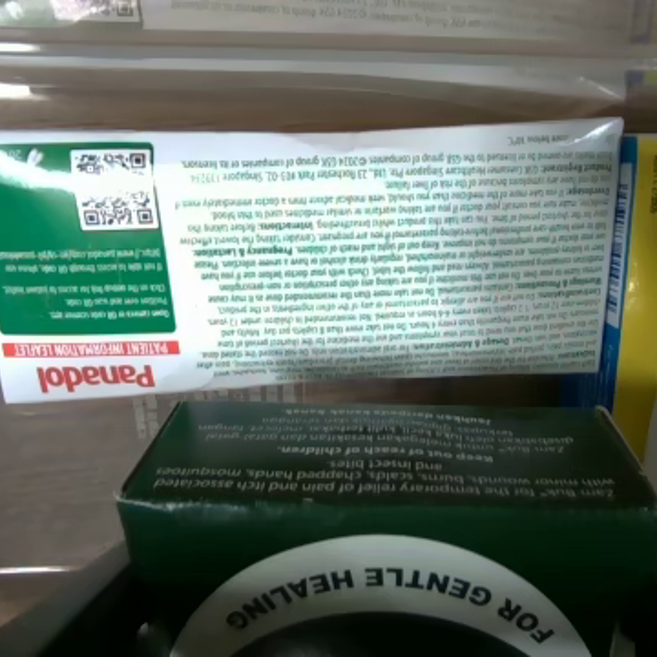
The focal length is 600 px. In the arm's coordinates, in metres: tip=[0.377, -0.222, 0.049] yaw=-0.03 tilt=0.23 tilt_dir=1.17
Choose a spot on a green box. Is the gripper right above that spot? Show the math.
Green box: at (375, 484)
Going straight down, the gripper lands at: (385, 539)
Offset right in the image ~ -0.004 m
Offset up in the image ~ 0.023 m
Image right, in the arm's axes = (cos(yaw), sin(yaw)) = (cos(-0.03), sin(-0.03)) = (1.000, -0.030)
Image up, in the arm's axes = (-sin(yaw), cos(yaw)) = (0.030, 1.000)
Move = offset right * image right + offset up * image up = -0.004 * (1.000, -0.030) + 0.023 * (0.030, 1.000) = (-0.003, 0.023) m
Goal = tip + move = (0.377, -0.222) + (-0.003, 0.023) = (0.374, -0.199) m
Distance to move = sqrt((-0.003)**2 + 0.023**2) = 0.023 m
Lined up (within 0.02 m)? 0.023 >= 0.02, so no
